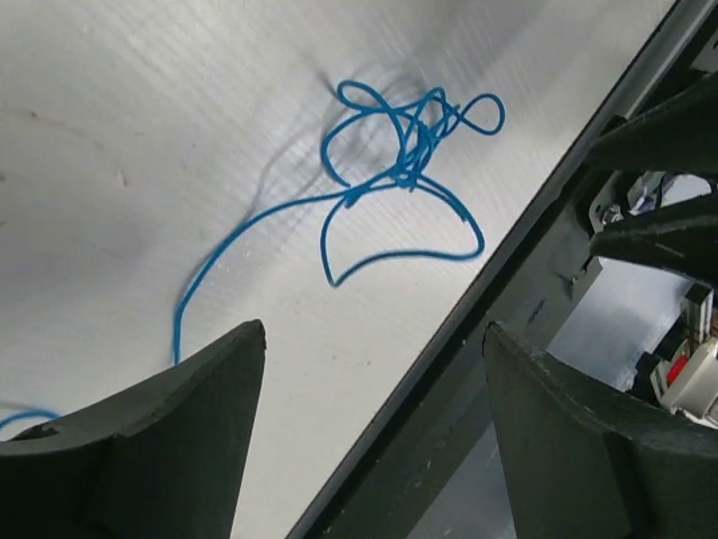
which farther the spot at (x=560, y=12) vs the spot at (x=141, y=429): the spot at (x=560, y=12)
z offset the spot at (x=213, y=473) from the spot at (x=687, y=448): 0.043 meters
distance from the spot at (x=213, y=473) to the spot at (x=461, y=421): 0.318 meters
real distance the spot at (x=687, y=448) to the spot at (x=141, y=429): 0.072 meters
